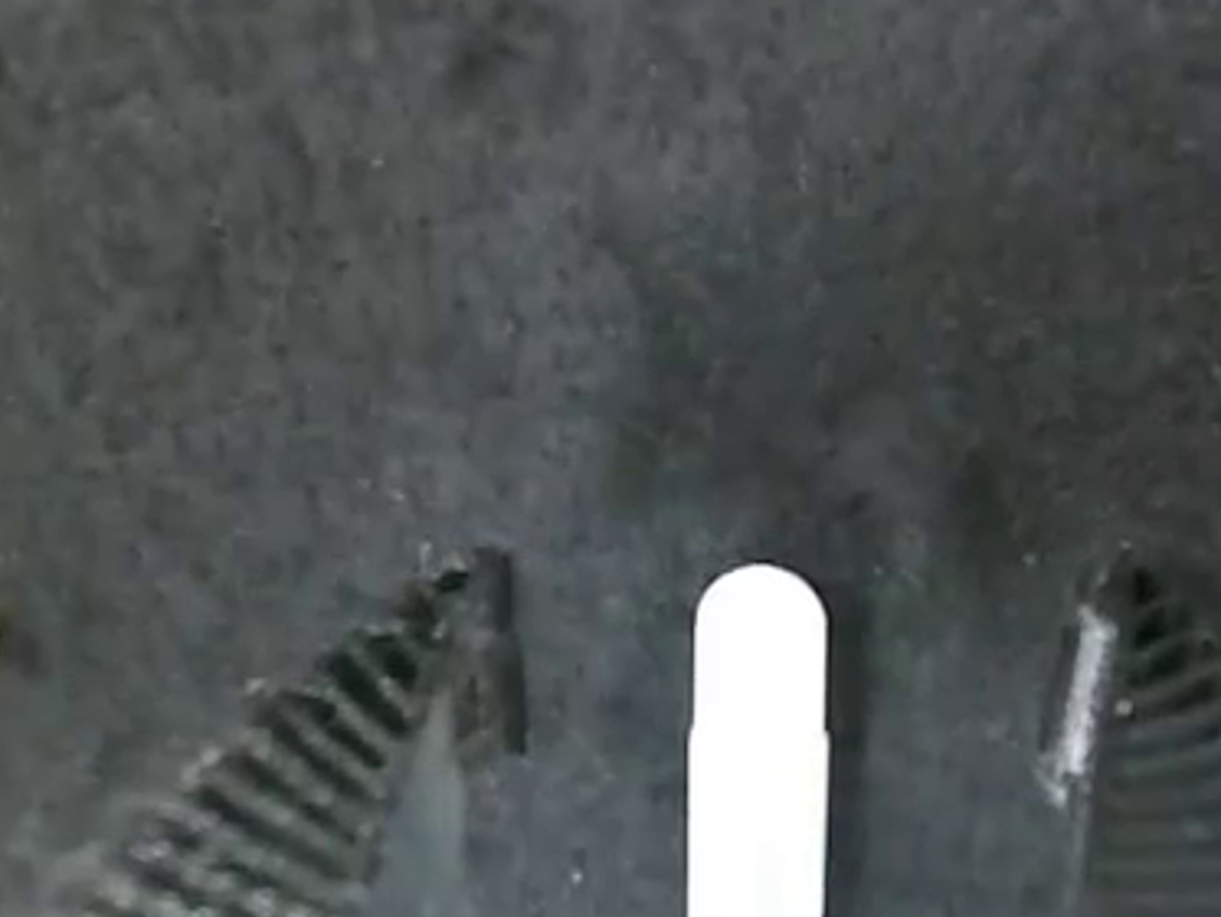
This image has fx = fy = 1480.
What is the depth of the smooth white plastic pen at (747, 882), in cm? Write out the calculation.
True size ≈ 1.4 cm
Endpoints: (689, 881), (823, 884)
Size in the image = √((823 - 689)² + (884 - 881)²) = 134 px
Distance = focal length · true size / size in the image = 1480 · 1.4 / 134 = 15.5 cm
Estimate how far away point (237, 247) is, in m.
0.151
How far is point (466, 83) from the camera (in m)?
0.142
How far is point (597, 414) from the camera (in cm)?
14.9
